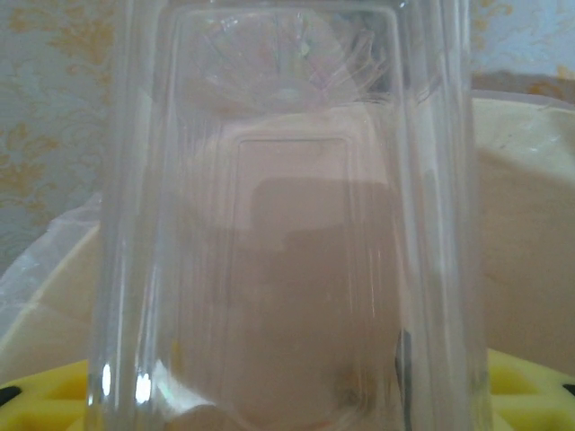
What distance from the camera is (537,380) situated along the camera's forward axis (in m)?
0.063

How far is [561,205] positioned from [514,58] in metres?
0.097

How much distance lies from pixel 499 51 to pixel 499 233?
11.2cm

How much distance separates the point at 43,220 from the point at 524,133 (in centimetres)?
28.0

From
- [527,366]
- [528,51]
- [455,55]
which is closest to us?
[527,366]

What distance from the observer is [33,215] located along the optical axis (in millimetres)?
225

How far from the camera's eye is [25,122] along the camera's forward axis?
194 mm

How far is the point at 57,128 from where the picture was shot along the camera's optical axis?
0.204 metres

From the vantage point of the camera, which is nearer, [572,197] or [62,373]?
[62,373]

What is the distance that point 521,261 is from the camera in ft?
0.573

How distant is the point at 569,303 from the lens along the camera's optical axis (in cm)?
16.3

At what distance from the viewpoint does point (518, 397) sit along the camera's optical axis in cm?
5.9

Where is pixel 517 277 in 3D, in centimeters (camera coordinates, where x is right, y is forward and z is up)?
(11.7, 17.6, -3.0)

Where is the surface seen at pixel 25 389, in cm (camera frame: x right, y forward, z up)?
(-4.8, 6.6, -3.2)

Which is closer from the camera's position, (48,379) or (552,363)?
(48,379)

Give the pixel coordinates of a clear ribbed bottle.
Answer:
(287, 224)

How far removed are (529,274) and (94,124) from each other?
0.834 feet

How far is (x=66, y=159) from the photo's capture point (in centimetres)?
21.6
